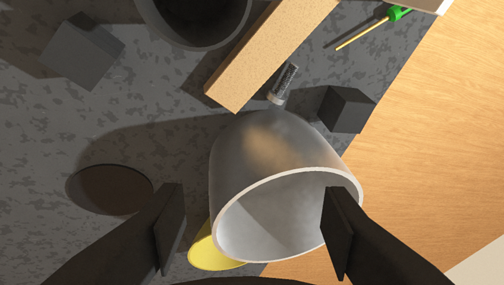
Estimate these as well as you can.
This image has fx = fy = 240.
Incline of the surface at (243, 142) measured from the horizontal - 87°
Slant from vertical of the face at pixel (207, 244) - 32°
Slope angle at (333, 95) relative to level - 90°
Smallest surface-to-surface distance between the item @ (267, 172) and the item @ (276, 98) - 1.3 centimeters
